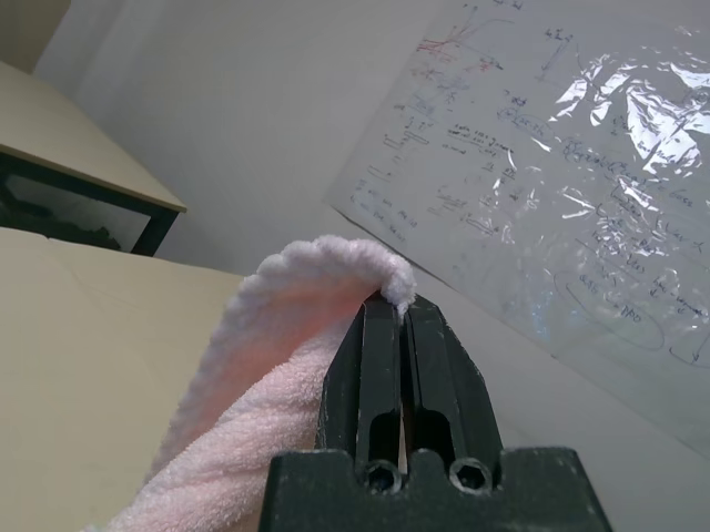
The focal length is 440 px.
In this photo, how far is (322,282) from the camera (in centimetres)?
13.2

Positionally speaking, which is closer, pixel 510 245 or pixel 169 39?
pixel 510 245

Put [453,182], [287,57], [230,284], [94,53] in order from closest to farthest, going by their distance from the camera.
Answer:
[230,284], [453,182], [287,57], [94,53]

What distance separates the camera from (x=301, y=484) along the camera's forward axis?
62 millimetres

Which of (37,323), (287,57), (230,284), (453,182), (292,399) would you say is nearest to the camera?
(292,399)

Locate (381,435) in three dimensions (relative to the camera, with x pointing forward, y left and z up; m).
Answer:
(0.080, -0.005, -0.031)

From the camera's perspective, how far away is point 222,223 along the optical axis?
78.27 inches

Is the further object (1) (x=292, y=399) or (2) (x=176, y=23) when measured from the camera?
(2) (x=176, y=23)

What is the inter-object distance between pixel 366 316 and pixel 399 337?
10 millimetres

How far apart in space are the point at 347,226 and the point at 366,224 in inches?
3.19

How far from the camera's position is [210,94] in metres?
2.147

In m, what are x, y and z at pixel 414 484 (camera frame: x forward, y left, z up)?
(0.061, -0.009, -0.031)

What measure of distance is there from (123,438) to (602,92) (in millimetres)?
1515

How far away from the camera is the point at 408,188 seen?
157.9cm

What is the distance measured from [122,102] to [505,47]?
2.076m

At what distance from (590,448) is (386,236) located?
89.3 cm

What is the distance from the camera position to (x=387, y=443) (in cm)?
8.0

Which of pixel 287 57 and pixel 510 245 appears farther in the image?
pixel 287 57

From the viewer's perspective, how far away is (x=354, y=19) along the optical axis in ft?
5.950

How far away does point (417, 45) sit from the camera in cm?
166.1

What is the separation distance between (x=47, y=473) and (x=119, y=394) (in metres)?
0.141

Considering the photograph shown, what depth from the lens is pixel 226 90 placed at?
6.888 ft

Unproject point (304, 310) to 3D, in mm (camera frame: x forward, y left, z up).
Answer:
(137, 15, -14)
